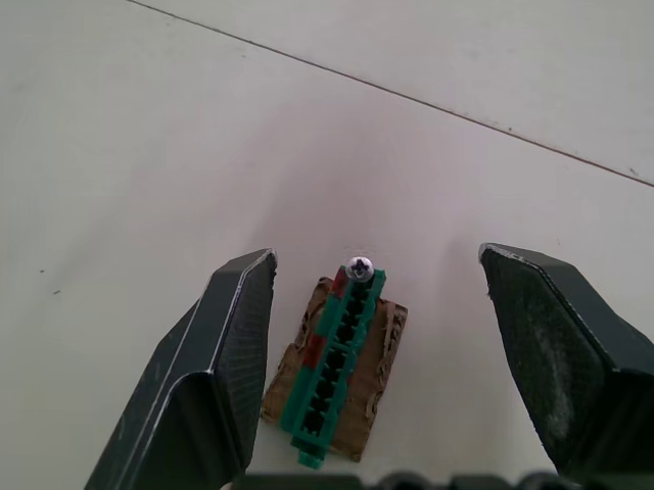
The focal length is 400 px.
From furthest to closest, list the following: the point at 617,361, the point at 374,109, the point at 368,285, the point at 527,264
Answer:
the point at 374,109 → the point at 368,285 → the point at 527,264 → the point at 617,361

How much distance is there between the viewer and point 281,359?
0.111m

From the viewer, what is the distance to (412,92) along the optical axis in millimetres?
165

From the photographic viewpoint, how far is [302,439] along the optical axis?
9.4cm

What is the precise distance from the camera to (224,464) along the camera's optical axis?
66mm

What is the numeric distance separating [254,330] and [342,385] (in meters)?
0.029

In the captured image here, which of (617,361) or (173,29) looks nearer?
(617,361)

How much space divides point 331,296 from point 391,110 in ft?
0.289

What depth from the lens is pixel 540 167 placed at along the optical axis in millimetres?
145

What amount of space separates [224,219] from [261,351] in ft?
0.190

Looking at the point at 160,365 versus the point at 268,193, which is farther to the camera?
the point at 268,193

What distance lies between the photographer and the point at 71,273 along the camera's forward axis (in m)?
0.121

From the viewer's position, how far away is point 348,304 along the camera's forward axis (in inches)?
4.10

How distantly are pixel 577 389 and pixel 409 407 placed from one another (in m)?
0.050

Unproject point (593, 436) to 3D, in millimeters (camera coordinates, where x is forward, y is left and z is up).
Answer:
(61, -41, -30)

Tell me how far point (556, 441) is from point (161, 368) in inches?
2.64

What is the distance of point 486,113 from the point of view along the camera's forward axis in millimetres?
159

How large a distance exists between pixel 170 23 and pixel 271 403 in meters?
0.175

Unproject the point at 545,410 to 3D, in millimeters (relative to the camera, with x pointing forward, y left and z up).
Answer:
(71, -39, -31)

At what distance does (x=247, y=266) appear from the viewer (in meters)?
0.084

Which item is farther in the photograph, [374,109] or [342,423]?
[374,109]

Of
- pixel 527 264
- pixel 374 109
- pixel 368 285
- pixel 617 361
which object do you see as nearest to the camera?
pixel 617 361

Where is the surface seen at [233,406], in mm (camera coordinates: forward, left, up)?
(65, 15, -27)
